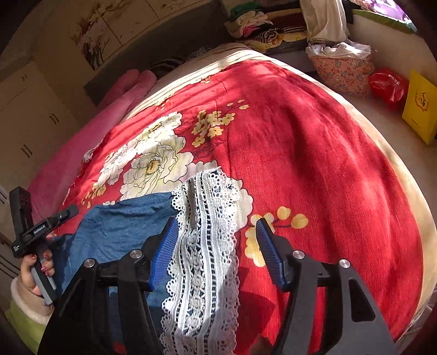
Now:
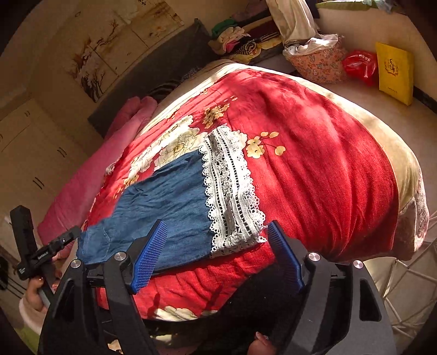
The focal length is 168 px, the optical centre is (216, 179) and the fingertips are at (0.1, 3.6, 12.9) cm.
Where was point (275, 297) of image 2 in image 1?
out of view
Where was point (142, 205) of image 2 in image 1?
[98, 247]
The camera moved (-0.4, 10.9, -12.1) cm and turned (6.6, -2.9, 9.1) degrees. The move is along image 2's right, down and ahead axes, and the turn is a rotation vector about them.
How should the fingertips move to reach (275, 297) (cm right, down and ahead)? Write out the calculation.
Match in image 1: out of view, so can't triangulate
Estimated depth ≈ 12.4 cm
Right of the camera ≈ 5.5 cm
Down from the camera ≈ 11.2 cm
Offset = (right, down, depth) − fingertips = (5.5, 11.2, 12.4) − (0.1, 3.6, 12.9) = (5.4, 7.6, -0.5) cm
Is that point where the fingertips would close? no
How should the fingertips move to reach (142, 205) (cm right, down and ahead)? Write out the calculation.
Match in image 1: (98, 247)
Lens distortion: too large to triangulate
Estimated depth ≈ 31.7 cm
Right of the camera ≈ -15.3 cm
Down from the camera ≈ 5.2 cm
Offset = (right, down, depth) − fingertips = (-15.3, 5.2, 31.7) − (0.1, 3.6, 12.9) = (-15.4, 1.6, 18.8) cm
Is that point where the fingertips would close? no
